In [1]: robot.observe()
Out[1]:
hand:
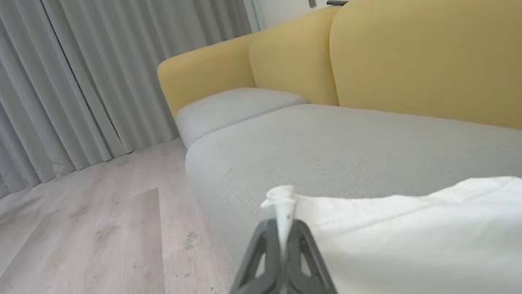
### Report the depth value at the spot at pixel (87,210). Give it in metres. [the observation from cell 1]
about 2.09 m

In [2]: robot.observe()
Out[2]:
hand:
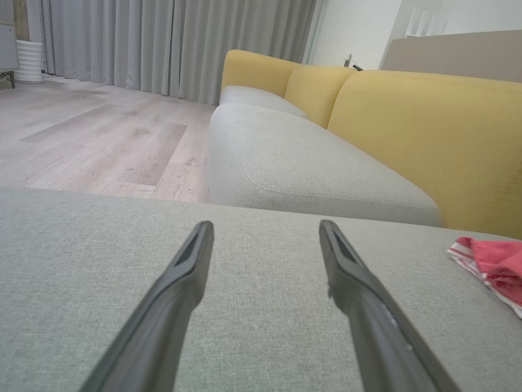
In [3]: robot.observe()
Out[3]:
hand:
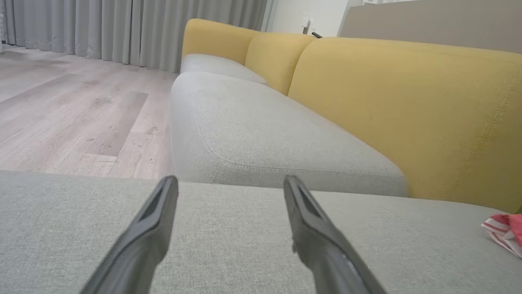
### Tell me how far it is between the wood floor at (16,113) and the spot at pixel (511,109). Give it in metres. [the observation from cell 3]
about 1.88 m

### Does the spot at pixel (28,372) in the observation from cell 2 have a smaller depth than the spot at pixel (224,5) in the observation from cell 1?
yes

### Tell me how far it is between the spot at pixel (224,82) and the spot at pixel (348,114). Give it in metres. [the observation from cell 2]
about 1.74 m

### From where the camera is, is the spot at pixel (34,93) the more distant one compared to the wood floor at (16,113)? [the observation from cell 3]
yes

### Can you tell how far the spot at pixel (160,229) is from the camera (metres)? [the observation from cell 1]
about 1.55 m

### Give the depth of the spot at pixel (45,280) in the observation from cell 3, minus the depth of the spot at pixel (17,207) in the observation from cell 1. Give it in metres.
-2.43 m

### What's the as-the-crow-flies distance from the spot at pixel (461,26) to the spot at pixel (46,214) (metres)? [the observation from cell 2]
about 1.92 m

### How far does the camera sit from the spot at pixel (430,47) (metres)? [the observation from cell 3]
about 0.89 m

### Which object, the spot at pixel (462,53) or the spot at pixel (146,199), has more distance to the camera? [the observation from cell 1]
the spot at pixel (146,199)

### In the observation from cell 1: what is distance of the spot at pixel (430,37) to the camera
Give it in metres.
about 0.92 m

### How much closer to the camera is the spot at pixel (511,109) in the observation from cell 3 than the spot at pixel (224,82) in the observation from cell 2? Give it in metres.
2.10 m

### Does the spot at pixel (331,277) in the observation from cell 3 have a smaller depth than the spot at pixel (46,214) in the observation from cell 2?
yes

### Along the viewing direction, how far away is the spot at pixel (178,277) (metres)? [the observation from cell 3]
about 0.19 m

